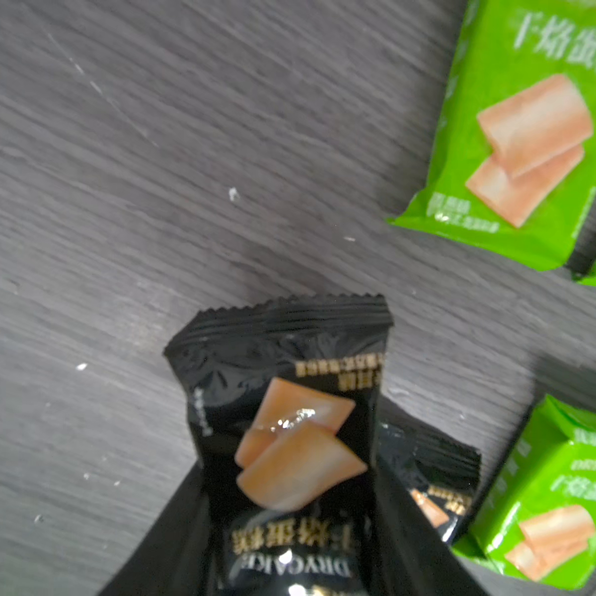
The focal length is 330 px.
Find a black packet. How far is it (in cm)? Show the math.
Position in the image: (436, 466)
Endpoints: (385, 398), (472, 511)
Span in pixels = √((472 - 385)² + (511 - 398)²) = 143 px
Real span ≈ 4.9 cm
Depth = focal length × real span / span in pixels = 330 × 4.9 / 143 = 11.3 cm
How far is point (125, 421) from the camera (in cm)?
11.4
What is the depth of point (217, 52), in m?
0.086
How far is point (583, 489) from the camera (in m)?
0.113
